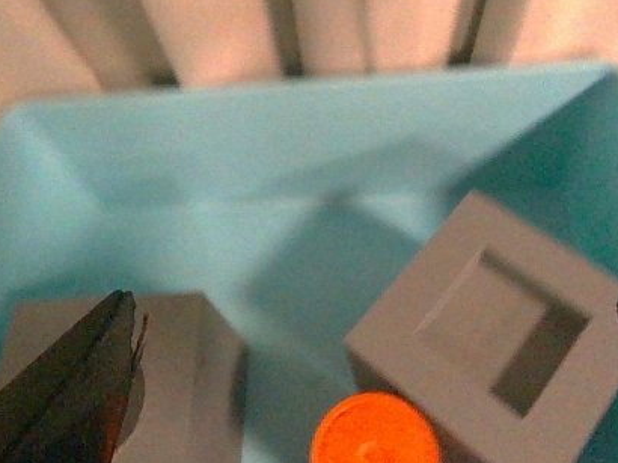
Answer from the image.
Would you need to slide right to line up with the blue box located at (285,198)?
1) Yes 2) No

2) No

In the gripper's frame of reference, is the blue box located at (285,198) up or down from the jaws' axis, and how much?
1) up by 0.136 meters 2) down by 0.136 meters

2) down by 0.136 meters

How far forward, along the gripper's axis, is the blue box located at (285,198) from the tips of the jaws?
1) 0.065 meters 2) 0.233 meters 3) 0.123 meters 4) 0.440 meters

2) 0.233 meters

